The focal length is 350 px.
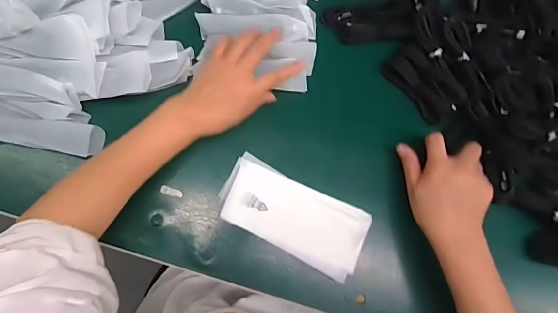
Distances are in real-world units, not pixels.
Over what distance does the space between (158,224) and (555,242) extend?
48.7 centimetres

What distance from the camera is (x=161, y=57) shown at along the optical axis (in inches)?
17.34

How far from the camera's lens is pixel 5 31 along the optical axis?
371 mm

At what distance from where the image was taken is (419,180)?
45.1cm

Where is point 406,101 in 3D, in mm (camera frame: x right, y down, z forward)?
(175, -77, 511)

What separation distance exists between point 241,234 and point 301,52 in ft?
0.815

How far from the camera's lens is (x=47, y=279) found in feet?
0.878

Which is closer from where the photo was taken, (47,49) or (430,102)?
(47,49)

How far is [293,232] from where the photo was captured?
0.455m

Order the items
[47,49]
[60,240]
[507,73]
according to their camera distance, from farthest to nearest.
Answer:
1. [507,73]
2. [47,49]
3. [60,240]

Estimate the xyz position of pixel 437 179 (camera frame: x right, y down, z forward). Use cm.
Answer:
(18.2, 2.5, 43.6)

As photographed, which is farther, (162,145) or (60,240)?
(162,145)

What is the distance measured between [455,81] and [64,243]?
1.636 feet

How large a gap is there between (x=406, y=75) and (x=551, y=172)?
0.214 meters

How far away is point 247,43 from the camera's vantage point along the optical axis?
1.370ft

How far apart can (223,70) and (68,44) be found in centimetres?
19.1

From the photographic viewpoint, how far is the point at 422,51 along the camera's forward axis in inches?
19.49

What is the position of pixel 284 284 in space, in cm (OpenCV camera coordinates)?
(0.4, 15.7, 44.8)

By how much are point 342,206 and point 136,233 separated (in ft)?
0.862

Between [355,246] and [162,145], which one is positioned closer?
[162,145]

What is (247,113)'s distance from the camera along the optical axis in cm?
42.8

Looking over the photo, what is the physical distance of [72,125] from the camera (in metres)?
0.407

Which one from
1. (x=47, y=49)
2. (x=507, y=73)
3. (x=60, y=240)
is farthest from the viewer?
(x=507, y=73)
